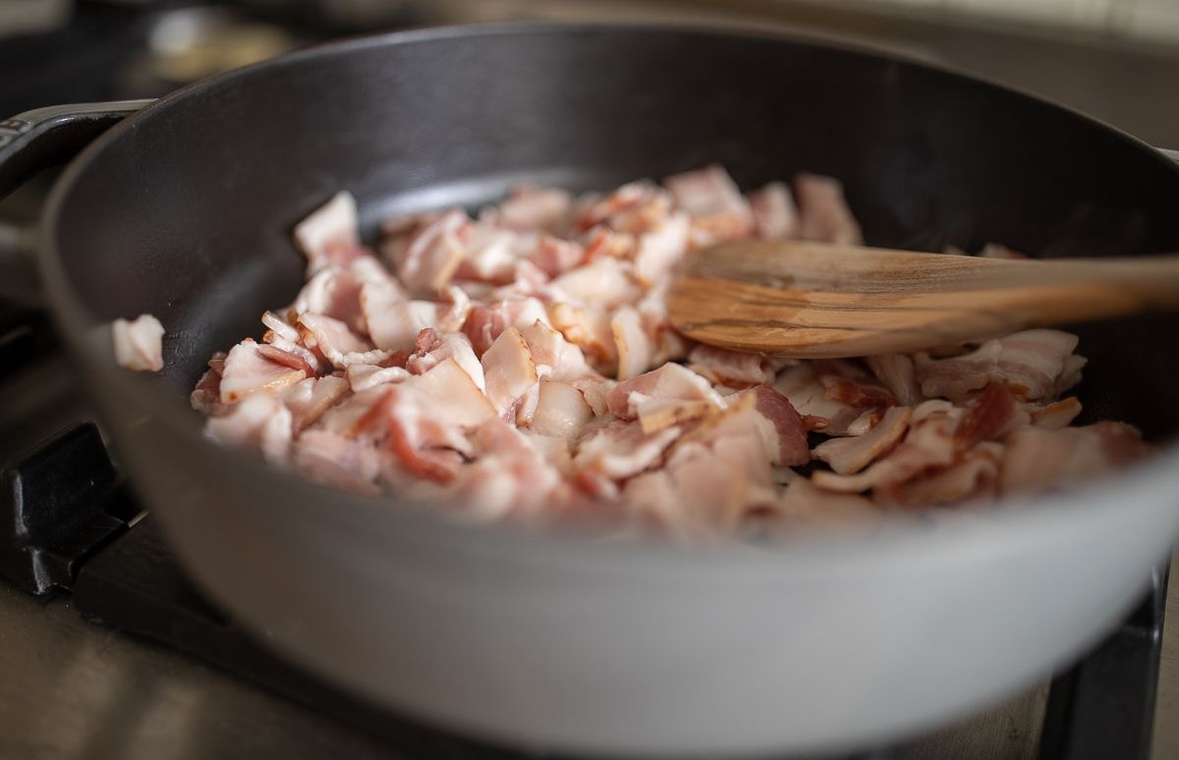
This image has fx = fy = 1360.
Question: How far do you reckon the raw bacon piece at (x=1003, y=365) is from the point at (x=680, y=54) in m? Roughly is fine.
Answer: 0.14

Question: Is the point at (x=680, y=54) more remote from the camera than the raw bacon piece at (x=1003, y=365)?
Answer: Yes

Question: Tell me which of the point at (x=599, y=97) and the point at (x=1049, y=246) is more distant from the lens.
Answer: point at (x=599, y=97)

Question: In three-dimensional space, how far apart are the point at (x=1049, y=246) and the point at (x=599, y=97) in m? Roughly is fine.
Answer: 0.13

Question: Distance of the point at (x=17, y=519) from the lens in m? Roughly is fine.
Answer: 0.27

